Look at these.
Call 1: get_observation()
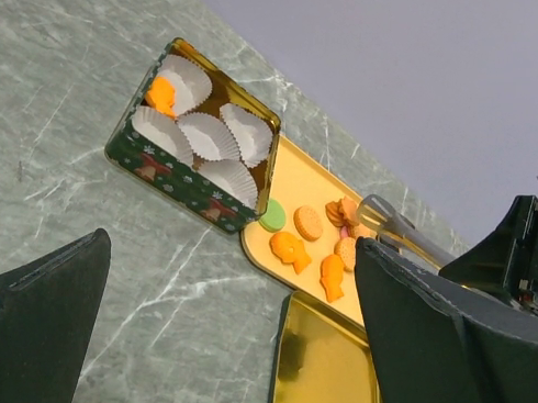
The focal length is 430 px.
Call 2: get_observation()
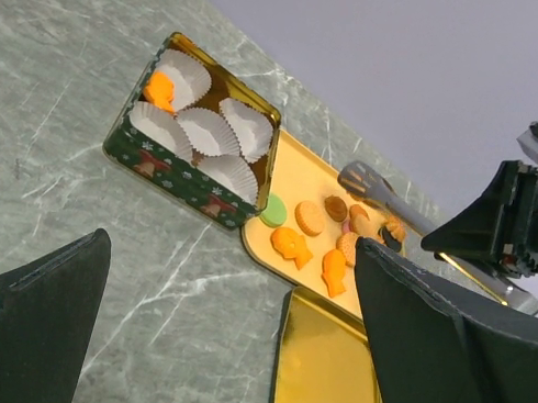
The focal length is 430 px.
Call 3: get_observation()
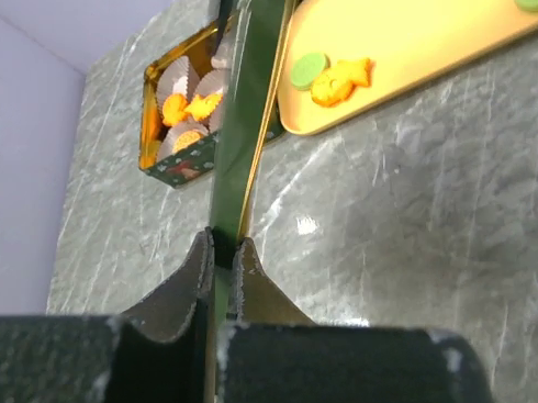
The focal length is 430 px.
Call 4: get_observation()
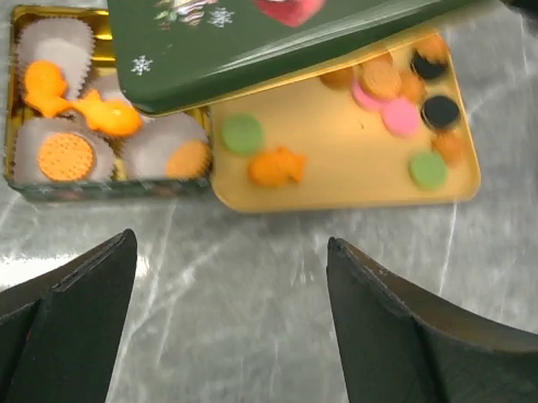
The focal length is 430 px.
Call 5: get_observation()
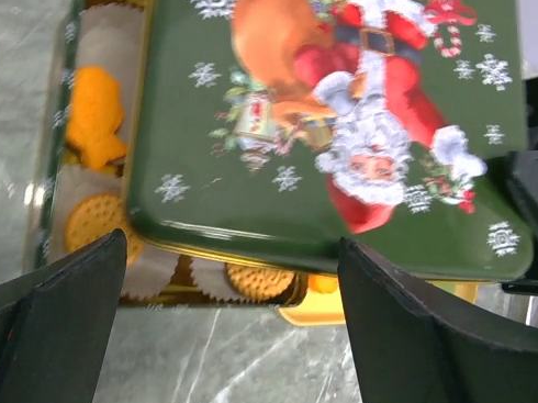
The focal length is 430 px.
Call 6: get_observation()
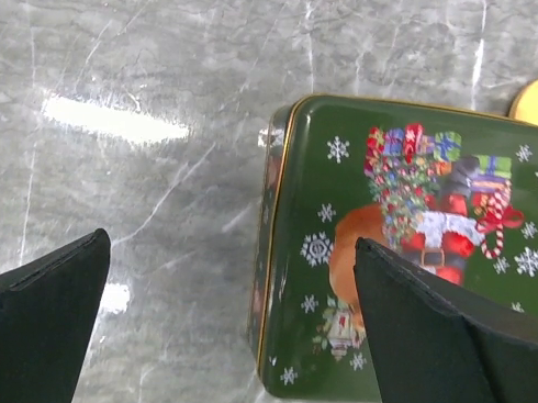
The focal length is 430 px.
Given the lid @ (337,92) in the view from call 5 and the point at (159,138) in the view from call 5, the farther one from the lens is the lid @ (337,92) in the view from call 5.
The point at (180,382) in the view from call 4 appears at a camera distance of 370 millimeters.
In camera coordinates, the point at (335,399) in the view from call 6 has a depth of 246 millimeters.
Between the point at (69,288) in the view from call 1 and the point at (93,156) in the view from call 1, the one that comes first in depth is the point at (69,288) in the view from call 1.
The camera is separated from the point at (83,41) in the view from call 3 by 753 millimeters.
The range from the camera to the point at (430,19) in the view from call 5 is 183 millimeters.
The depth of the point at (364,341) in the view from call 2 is 554 millimeters.
